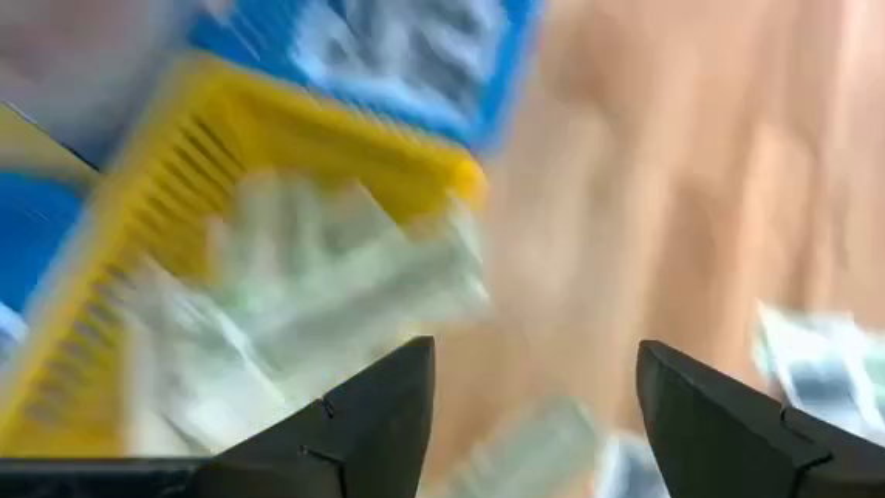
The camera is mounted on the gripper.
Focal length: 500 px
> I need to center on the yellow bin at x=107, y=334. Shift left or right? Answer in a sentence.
The side of the gripper that the yellow bin at x=107, y=334 is on is the left.
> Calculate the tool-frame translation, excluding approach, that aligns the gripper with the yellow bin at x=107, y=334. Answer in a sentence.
In the end effector's frame, pointing the fingers straight at the yellow bin at x=107, y=334 calls for a shift of 5.8 inches to the left and 0.9 inches down.
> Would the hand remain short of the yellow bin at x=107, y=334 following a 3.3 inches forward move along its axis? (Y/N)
N
